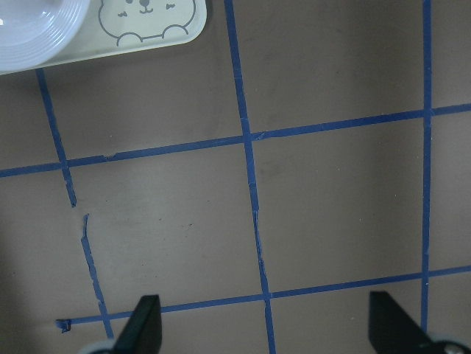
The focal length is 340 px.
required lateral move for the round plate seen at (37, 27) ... left
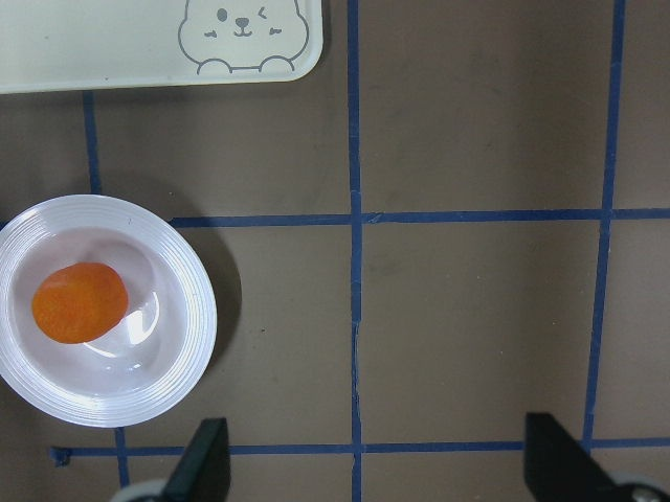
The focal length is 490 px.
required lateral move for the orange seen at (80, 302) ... left
